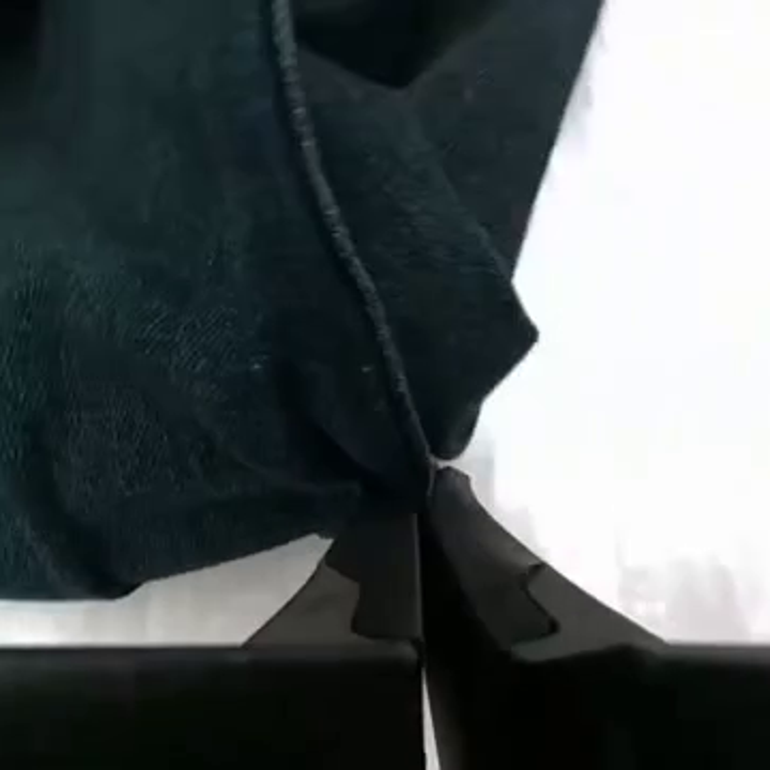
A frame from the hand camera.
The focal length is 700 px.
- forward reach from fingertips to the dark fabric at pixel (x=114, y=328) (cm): 1.5
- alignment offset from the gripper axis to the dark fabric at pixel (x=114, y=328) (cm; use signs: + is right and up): (-4.8, +2.5)
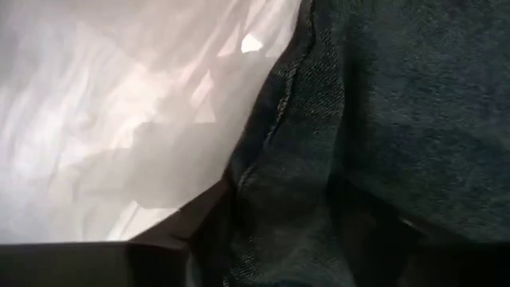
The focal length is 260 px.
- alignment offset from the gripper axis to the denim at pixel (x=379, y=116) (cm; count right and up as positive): (+3.1, +3.5)
